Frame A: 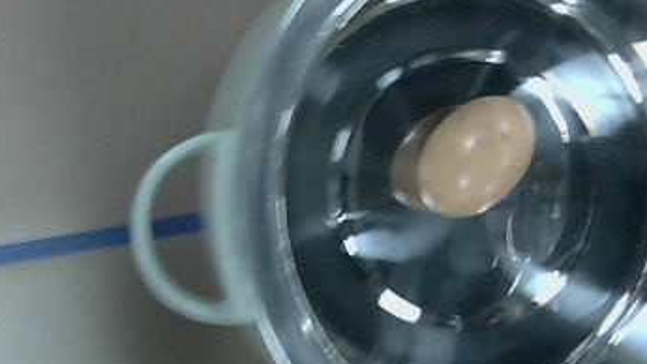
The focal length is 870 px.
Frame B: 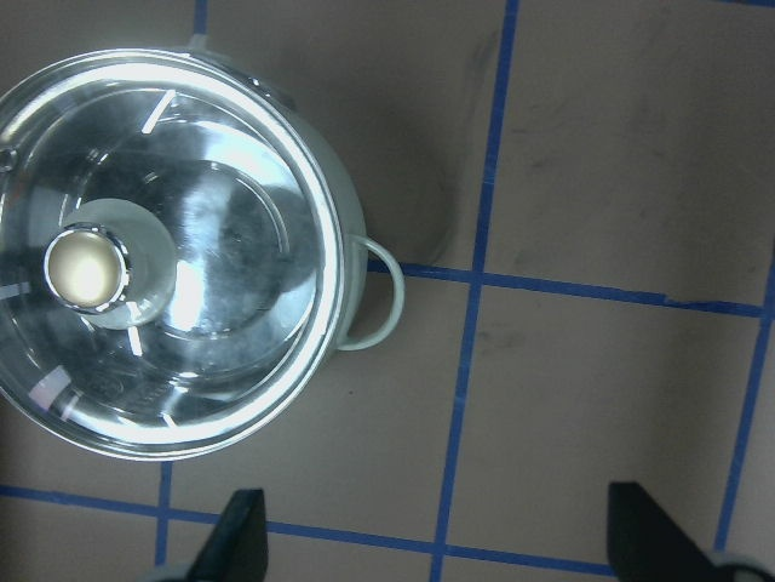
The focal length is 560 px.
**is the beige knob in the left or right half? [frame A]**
right

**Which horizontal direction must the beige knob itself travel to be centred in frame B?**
right

